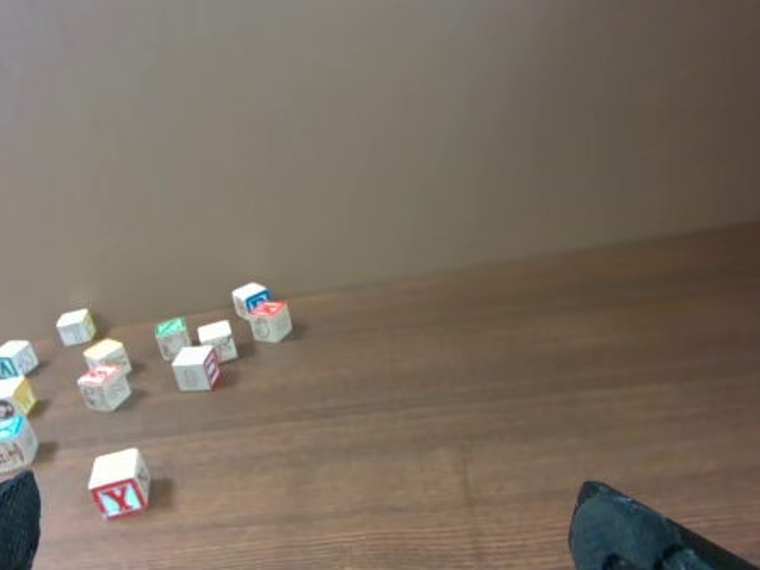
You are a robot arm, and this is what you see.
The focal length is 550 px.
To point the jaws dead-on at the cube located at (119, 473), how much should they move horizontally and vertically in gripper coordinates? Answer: You'd move 125 millimetres left and 183 millimetres down.
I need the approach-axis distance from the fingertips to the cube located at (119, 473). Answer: About 214 millimetres along the axis.
